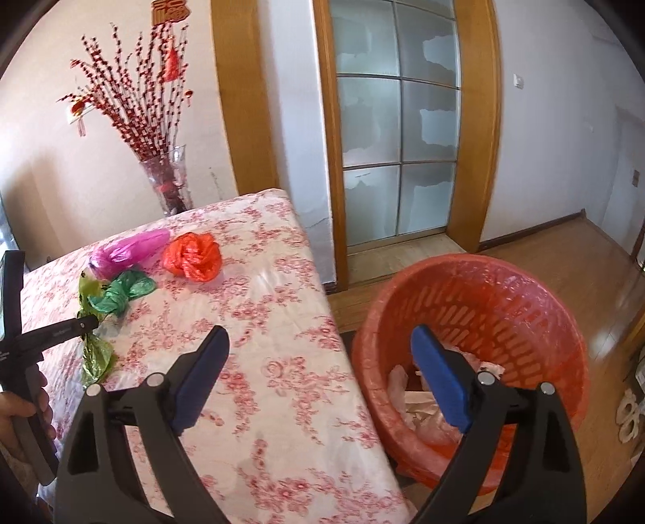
Input: Estimate the distance between the camera and pixel column 137, row 280. Tell me briefly.
Output: Pixel column 137, row 280 sits 284 mm from the camera.
Input: From where the camera is, is pixel column 183, row 258 the more distant one compared to pixel column 327, row 408? Reply YES or NO.
Output: YES
Input: distance pixel column 345, row 473 and pixel column 332, row 340
Use a full sentence.
Output: Going straight from pixel column 345, row 473 to pixel column 332, row 340 covers 115 mm.
Input: So how far away from us is pixel column 345, row 473 in this picture? Use a full sentence.
Output: The range from the camera to pixel column 345, row 473 is 117 mm.
